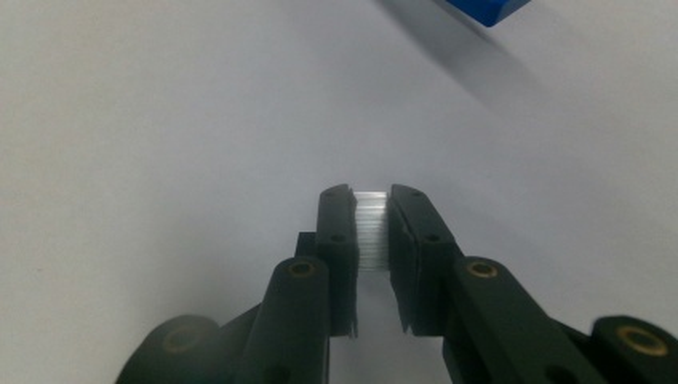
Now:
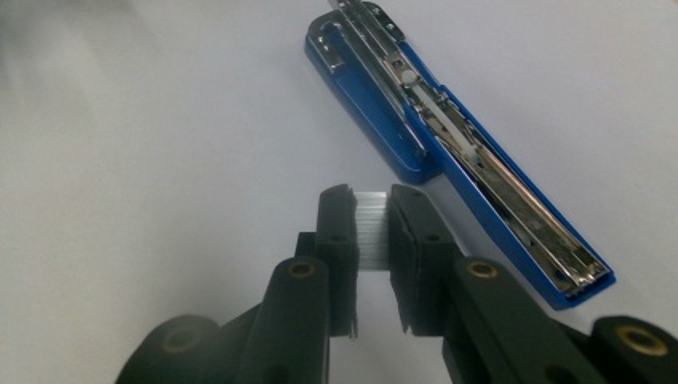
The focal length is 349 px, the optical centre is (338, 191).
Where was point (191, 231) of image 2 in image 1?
[75, 47]
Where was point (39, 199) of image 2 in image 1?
out of view
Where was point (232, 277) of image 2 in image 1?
[132, 85]
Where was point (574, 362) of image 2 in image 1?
on the gripper
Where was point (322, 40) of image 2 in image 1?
out of view
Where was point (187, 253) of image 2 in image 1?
[75, 70]
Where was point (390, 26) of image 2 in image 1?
out of view
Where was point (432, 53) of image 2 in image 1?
out of view
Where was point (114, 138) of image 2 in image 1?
out of view
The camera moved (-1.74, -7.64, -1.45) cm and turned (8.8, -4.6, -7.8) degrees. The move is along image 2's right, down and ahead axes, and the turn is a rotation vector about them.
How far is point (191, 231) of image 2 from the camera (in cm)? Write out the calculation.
Same point in image 1: (75, 47)
Lens distortion: small
With the camera's turn undone = (75, 47) rotated by (-8.8, 4.6, 7.8) degrees = (145, 83)
Shift in y = 83 - 231 = -148 px
Pixels from centre = 83 - 191 = -108 px
Depth = (focal length * move down - pixels from centre * move ahead) / shift = (349 * (-7.64) - (-108) * (-1.45)) / (-148) = (-2666.36 - 156.6) / (-148) = -2822.96 / (-148) = 19.1 cm
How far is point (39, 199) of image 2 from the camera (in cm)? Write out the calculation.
Same point in image 1: out of view, so can't triangulate
Depth by eye ~ 20.5 cm
